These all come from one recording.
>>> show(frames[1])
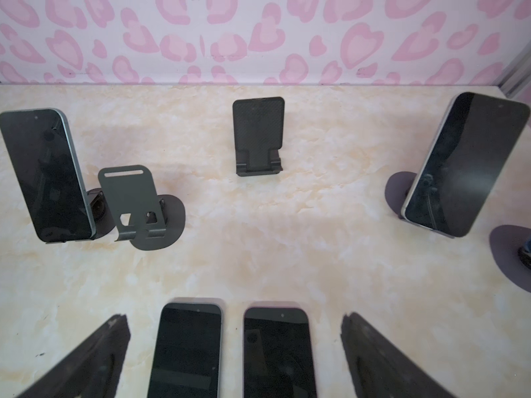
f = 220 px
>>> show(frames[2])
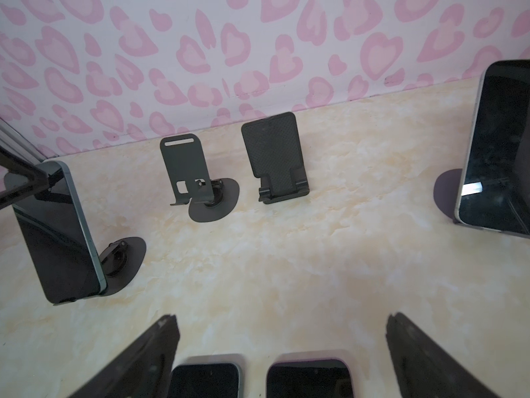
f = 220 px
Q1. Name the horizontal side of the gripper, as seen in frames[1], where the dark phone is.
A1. left

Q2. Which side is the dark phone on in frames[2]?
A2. right

